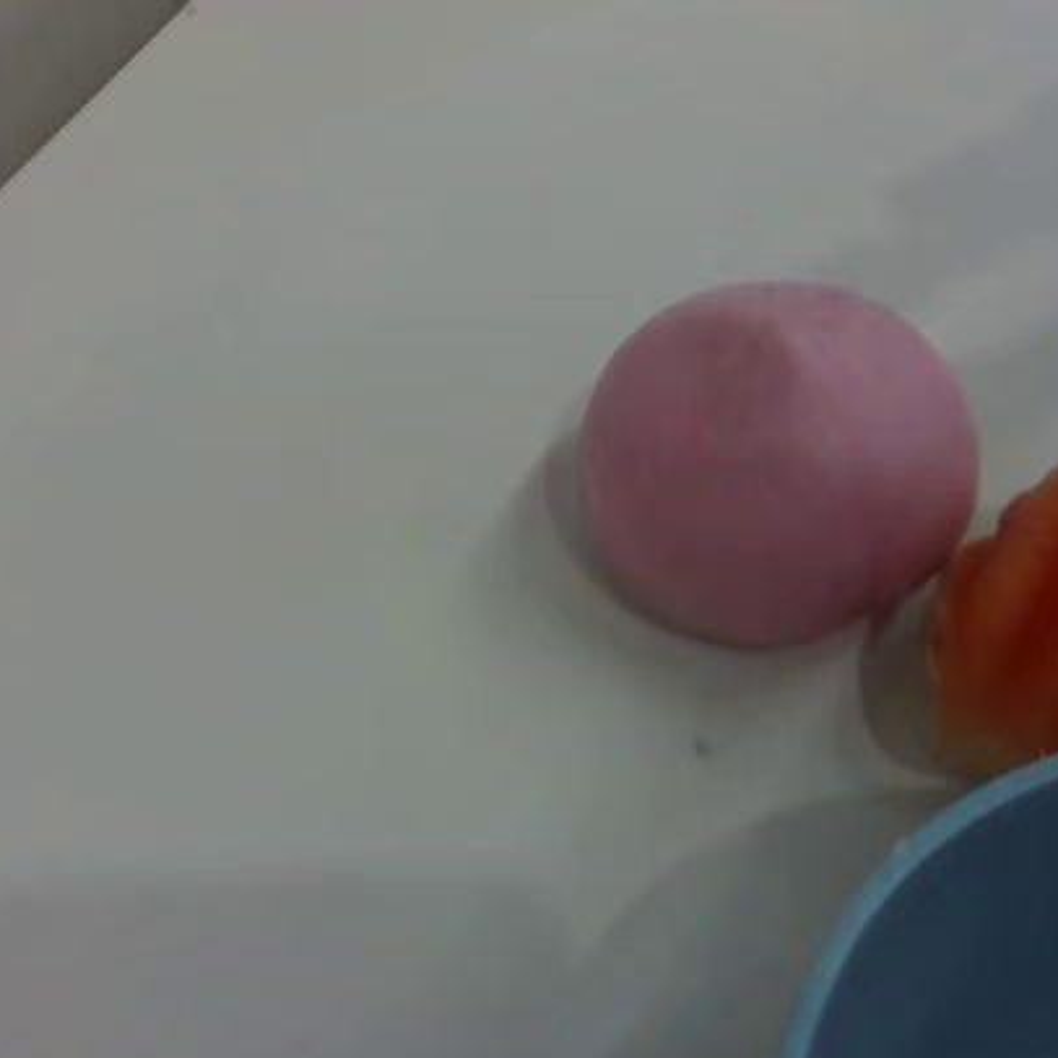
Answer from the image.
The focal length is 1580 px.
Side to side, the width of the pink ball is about six centimetres.
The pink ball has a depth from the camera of twenty-five centimetres.
